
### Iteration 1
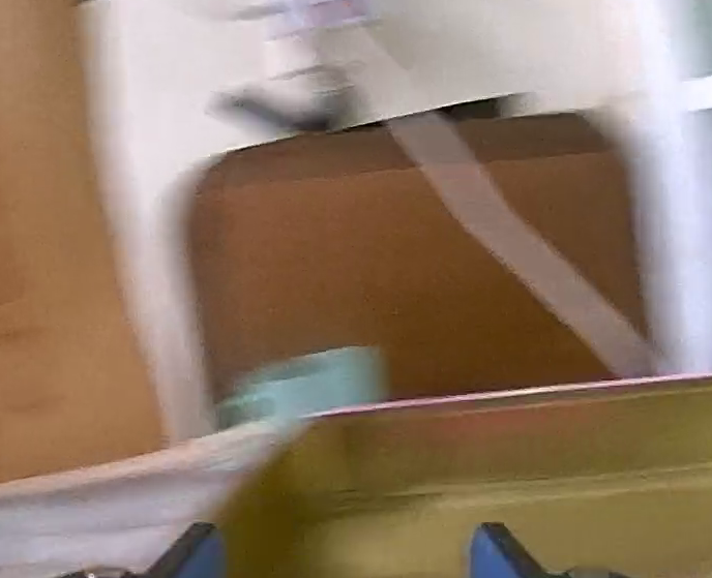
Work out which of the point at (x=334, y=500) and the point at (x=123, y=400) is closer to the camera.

The point at (x=334, y=500)

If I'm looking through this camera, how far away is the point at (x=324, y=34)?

527 millimetres

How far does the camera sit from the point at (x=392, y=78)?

585 millimetres

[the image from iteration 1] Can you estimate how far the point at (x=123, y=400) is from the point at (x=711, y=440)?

424 millimetres

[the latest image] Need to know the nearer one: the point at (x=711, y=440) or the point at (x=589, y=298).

The point at (x=711, y=440)


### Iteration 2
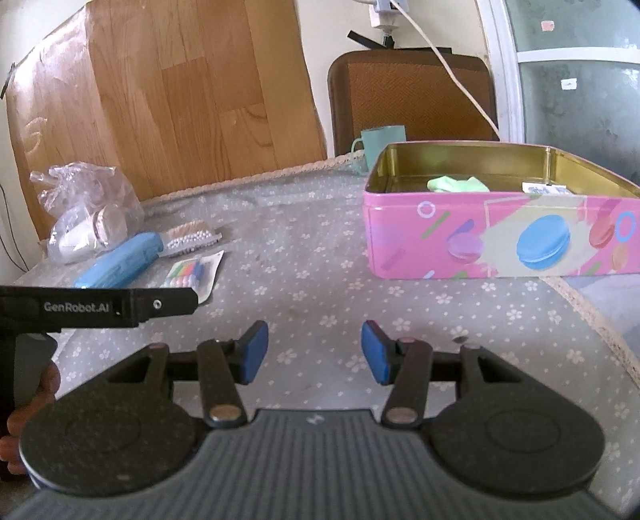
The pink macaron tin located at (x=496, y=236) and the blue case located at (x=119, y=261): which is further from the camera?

The blue case

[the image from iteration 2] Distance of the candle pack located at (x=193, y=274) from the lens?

282 millimetres

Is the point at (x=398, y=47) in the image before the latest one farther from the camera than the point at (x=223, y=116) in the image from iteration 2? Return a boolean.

True

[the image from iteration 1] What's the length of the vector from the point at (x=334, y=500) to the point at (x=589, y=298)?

267 millimetres

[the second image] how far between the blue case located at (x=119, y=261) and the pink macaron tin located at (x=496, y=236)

376 millimetres

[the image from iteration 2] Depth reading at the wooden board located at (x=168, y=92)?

441 millimetres

